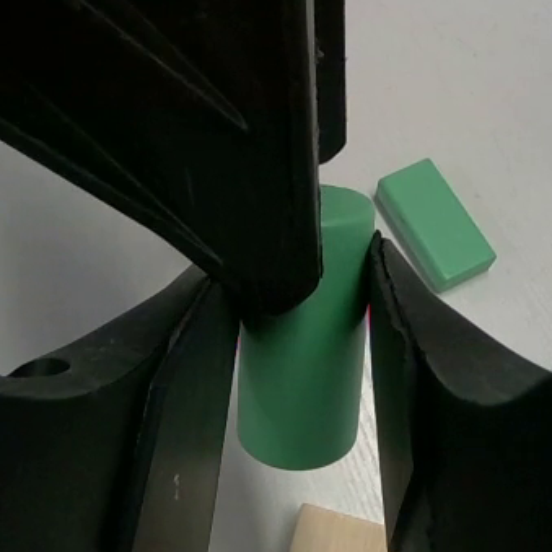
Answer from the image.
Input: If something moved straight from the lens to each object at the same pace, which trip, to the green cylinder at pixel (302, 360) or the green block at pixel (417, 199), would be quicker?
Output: The green cylinder
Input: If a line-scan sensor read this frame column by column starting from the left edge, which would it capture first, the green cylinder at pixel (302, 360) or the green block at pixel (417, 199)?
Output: The green cylinder
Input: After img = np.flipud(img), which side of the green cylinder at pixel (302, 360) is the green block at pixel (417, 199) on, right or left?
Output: Right
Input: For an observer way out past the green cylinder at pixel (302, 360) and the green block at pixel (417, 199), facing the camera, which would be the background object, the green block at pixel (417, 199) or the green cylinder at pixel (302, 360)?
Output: The green cylinder
